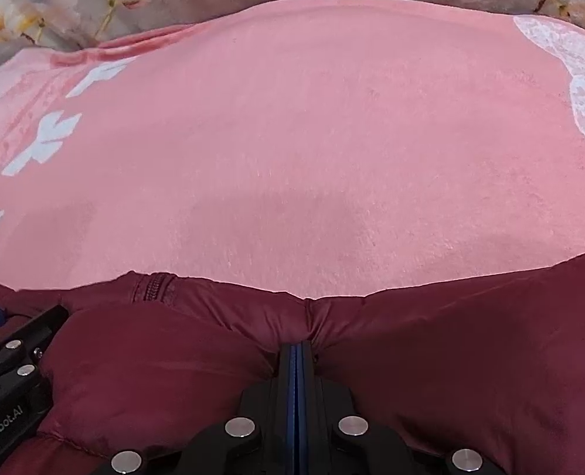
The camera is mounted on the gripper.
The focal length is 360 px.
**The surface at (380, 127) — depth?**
8.6 in

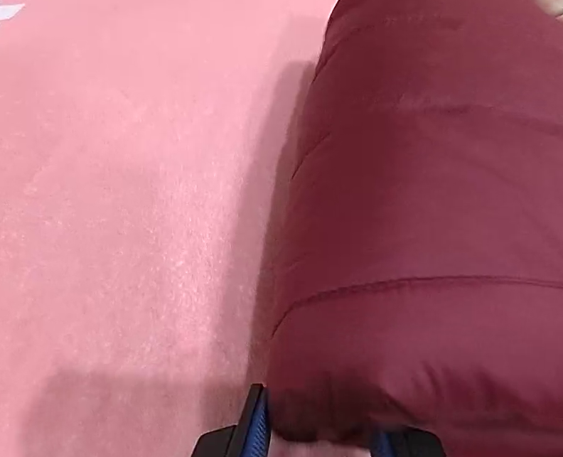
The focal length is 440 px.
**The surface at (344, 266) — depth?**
4.6 in

